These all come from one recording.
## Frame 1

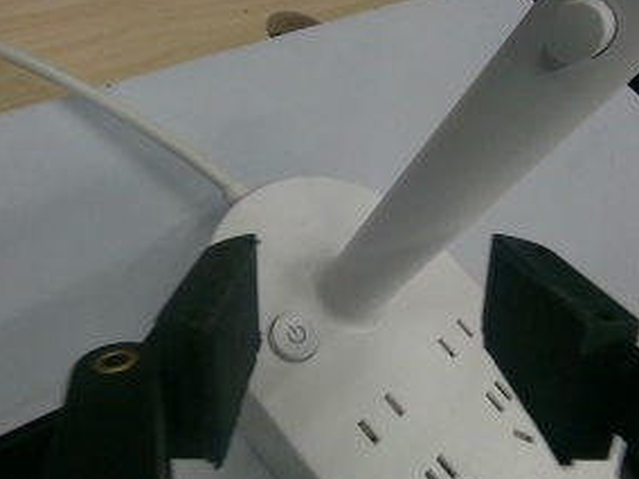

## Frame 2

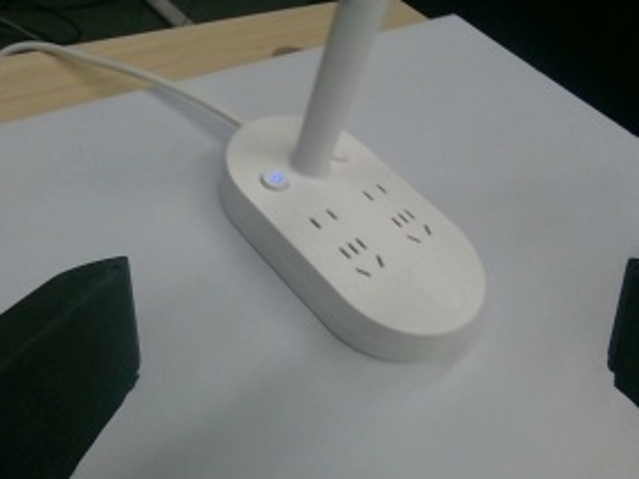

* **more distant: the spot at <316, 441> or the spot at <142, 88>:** The spot at <142, 88>.
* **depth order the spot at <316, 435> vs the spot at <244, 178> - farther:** The spot at <244, 178>.
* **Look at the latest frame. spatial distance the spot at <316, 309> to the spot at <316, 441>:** 6.8 cm.
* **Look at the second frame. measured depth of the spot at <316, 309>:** 26.2 cm.
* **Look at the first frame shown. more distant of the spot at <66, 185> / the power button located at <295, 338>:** The spot at <66, 185>.
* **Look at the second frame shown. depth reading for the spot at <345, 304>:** 24.4 cm.
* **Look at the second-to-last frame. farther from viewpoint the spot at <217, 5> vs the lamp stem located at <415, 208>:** The spot at <217, 5>.
